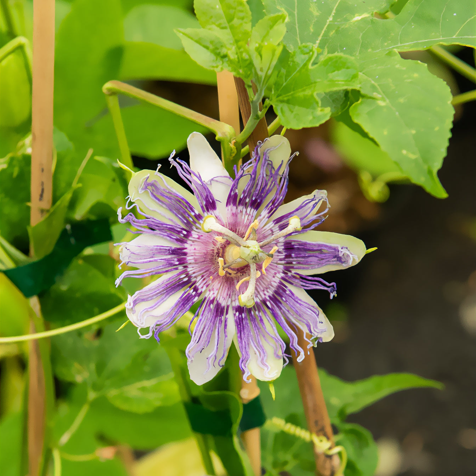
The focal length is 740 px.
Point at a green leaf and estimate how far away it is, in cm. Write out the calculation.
Location: (407, 116)
Endpoints: (380, 58), (442, 196)
Apparent size = sqrt((442 - 380)**2 + (196 - 58)**2) = 151 px
True size ~ 4.0 cm
Depth = focal length * true size / apparent size = 740 * 4.0 / 151 = 19.6 cm
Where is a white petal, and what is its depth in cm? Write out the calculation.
Location: (209, 169)
Endpoints: (192, 132), (225, 216)
Apparent size = sqrt((225 - 192)**2 + (216 - 132)**2) = 90 px
True size ~ 2.5 cm
Depth = focal length * true size / apparent size = 740 * 2.5 / 90 = 20.6 cm
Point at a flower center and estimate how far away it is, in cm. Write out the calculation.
Location: (246, 251)
Endpoints: (240, 304), (255, 220)
Apparent size = sqrt((255 - 240)**2 + (304 - 220)**2) = 85 px
True size ~ 2.4 cm
Depth = focal length * true size / apparent size = 740 * 2.4 / 85 = 20.9 cm
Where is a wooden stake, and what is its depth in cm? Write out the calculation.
Location: (309, 363)
Endpoints: (240, 80), (329, 474)
Apparent size = sqrt((329 - 240)**2 + (474 - 80)**2) = 404 px
True size ~ 13.5 cm
Depth = focal length * true size / apparent size = 740 * 13.5 / 404 = 24.7 cm
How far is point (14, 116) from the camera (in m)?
0.262
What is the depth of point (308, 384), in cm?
24.6
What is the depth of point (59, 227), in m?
0.245
